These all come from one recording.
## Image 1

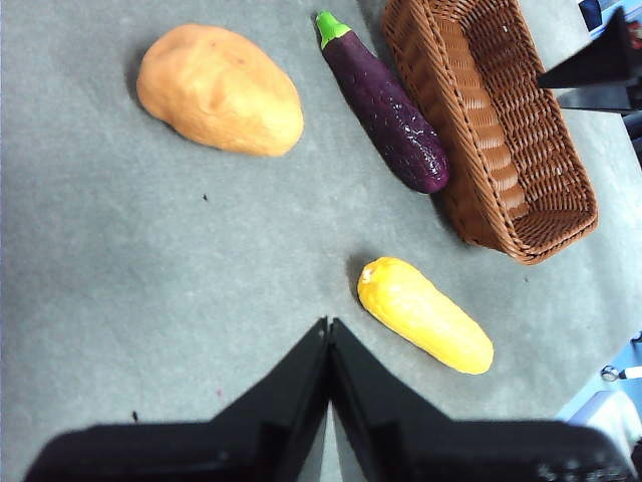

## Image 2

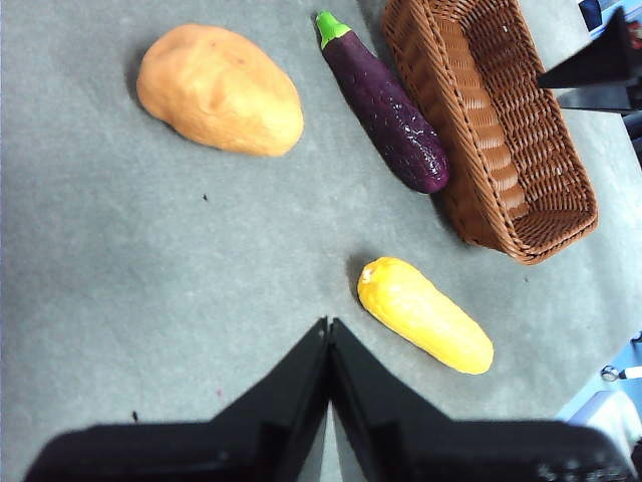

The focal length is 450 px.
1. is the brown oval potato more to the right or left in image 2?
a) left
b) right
a
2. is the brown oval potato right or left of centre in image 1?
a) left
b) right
a
